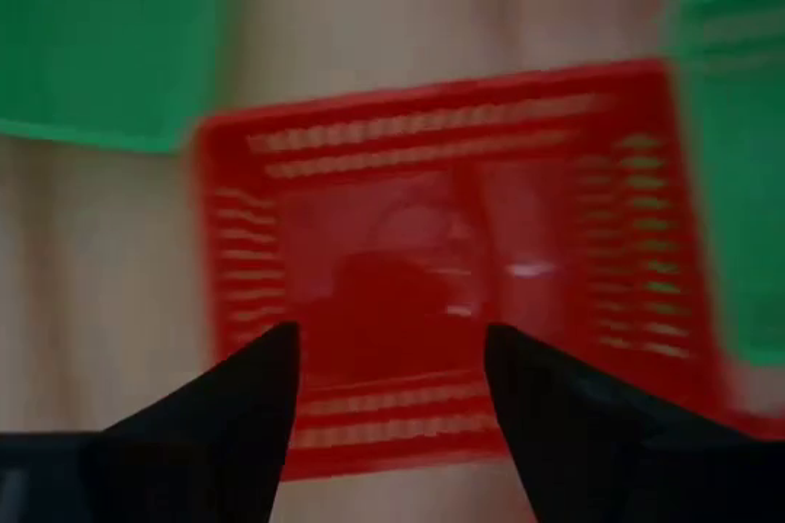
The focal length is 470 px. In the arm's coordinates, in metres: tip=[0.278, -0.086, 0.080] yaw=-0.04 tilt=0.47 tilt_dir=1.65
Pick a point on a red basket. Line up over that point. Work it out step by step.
Red basket: pixel (428, 211)
Spot straight below the gripper: (395, 336)
Error right in the image ~ 0.014 m
Error up in the image ~ 0.053 m
Image right, in the arm's axes = (cos(yaw), sin(yaw)) = (cos(-0.04), sin(-0.04)) = (0.999, -0.040)
Image up, in the arm's axes = (-sin(yaw), cos(yaw)) = (0.040, 0.999)
Move = error right * image right + error up * image up = 0.014 * (0.999, -0.040) + 0.053 * (0.040, 0.999) = (0.016, 0.052) m
Goal = tip + move = (0.278, -0.086) + (0.016, 0.052) = (0.294, -0.034) m
Length of the move = sqrt(0.016**2 + 0.052**2) = 0.054 m
Lined up already (within 0.02 m)? 0.054 >= 0.02, so no
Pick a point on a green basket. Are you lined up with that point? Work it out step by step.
Green basket: pixel (82, 71)
Spot straight below the gripper: (395, 336)
Error right in the image ~ -0.143 m
Error up in the image ~ 0.119 m
Image right, in the arm's axes = (cos(yaw), sin(yaw)) = (cos(-0.04), sin(-0.04)) = (0.999, -0.040)
Image up, in the arm's axes = (-sin(yaw), cos(yaw)) = (0.040, 0.999)
Move = error right * image right + error up * image up = -0.143 * (0.999, -0.040) + 0.119 * (0.040, 0.999) = (-0.138, 0.125) m
Goal = tip + move = (0.278, -0.086) + (-0.138, 0.125) = (0.140, 0.039) m
Length of the move = sqrt((-0.138)**2 + 0.125**2) = 0.186 m
Lined up (within 0.02 m)? 0.186 >= 0.02, so no
